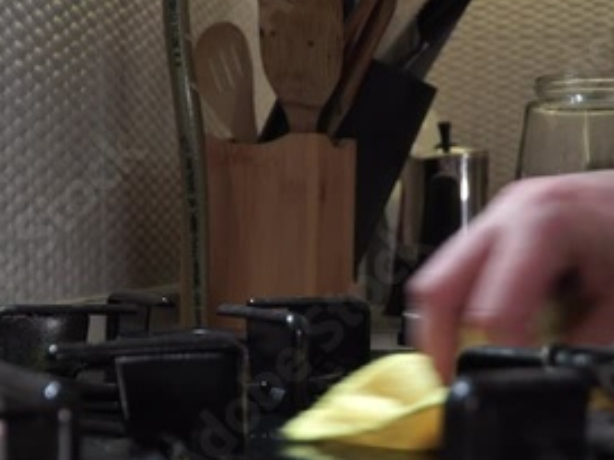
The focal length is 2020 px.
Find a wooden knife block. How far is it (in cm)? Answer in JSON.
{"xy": [278, 217], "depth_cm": 153.5}
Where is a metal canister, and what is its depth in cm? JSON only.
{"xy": [439, 197], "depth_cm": 176.2}
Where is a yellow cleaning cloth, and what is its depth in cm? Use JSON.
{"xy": [420, 397], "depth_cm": 112.4}
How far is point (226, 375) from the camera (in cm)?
108.4
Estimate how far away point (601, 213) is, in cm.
113.4
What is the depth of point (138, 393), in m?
1.067
